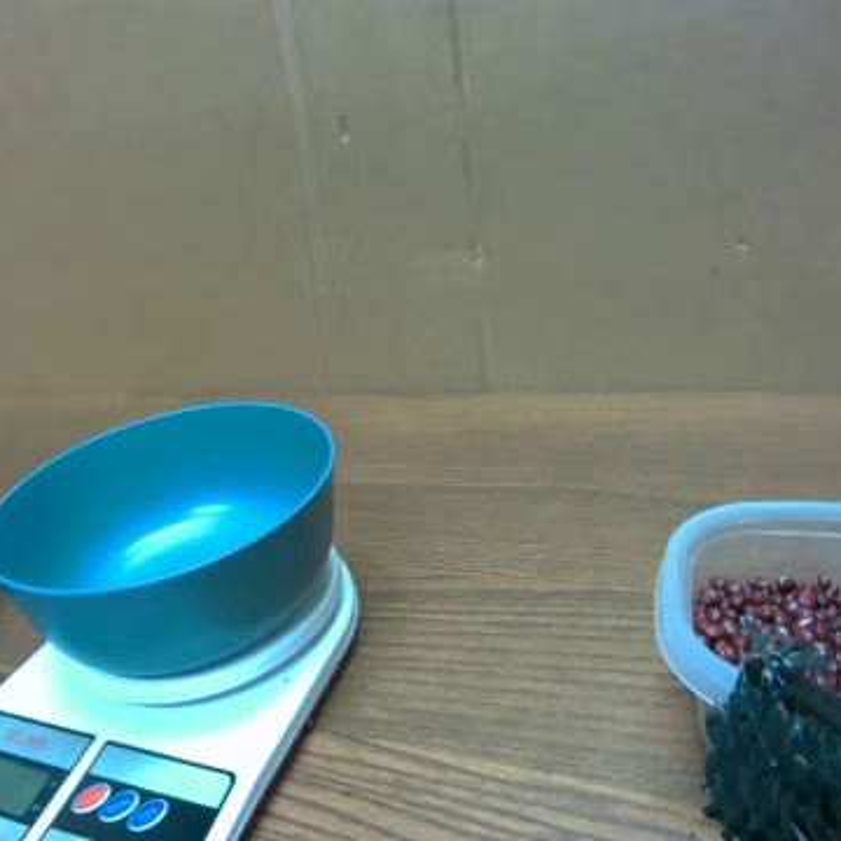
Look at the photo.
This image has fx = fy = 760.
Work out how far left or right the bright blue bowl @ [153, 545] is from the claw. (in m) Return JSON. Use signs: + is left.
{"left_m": 0.118}
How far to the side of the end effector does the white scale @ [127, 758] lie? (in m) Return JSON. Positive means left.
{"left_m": 0.099}
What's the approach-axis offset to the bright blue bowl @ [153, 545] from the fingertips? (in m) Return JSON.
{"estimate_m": 0.280}
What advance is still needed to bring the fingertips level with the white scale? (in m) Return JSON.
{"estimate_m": 0.153}
